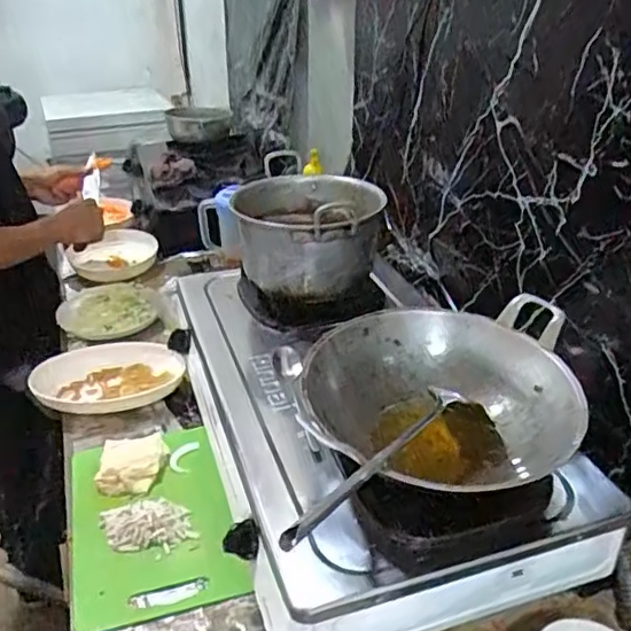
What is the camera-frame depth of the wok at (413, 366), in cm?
72.1
